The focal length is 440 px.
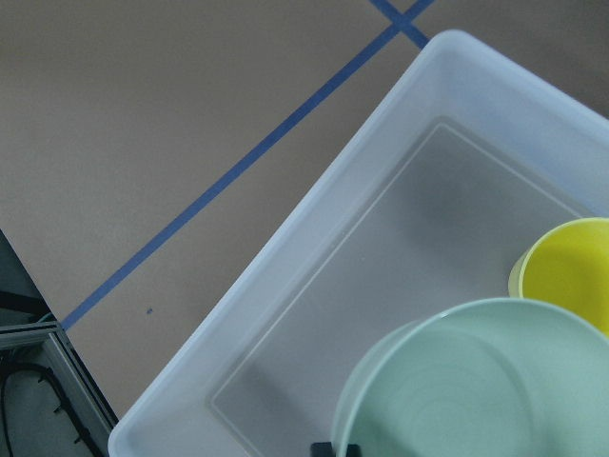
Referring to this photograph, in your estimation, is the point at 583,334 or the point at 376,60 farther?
the point at 376,60

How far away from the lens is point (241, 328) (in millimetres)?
322

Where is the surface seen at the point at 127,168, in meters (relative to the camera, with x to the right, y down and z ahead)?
(-0.159, -0.057, 0.397)

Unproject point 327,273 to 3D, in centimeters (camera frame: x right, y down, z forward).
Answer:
(1.8, 3.3, 34.4)

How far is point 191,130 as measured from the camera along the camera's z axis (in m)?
0.387

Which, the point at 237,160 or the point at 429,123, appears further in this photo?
the point at 237,160

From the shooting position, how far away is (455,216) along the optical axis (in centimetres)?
32.7

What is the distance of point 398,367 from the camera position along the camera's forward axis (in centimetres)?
21.2

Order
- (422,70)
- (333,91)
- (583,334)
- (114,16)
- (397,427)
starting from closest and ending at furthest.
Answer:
(583,334), (397,427), (422,70), (333,91), (114,16)

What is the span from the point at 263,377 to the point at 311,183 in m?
0.158

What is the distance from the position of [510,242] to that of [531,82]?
12.1 centimetres

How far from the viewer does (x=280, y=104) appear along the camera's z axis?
37.1 centimetres

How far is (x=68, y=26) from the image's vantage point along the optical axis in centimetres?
43.1

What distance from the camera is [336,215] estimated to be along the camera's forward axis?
13.14 inches

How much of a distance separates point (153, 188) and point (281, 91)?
0.457ft

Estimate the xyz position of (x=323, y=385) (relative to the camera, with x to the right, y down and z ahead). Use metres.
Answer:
(0.014, 0.116, 0.334)

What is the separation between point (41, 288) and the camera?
0.402 m

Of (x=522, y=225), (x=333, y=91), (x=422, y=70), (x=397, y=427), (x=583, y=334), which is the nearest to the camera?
(x=583, y=334)

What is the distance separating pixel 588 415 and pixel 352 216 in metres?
0.196

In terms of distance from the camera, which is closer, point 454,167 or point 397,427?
point 397,427

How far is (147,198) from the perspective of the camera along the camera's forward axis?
15.29 inches

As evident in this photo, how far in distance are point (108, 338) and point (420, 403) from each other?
279 millimetres

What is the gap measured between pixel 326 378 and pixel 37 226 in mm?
299
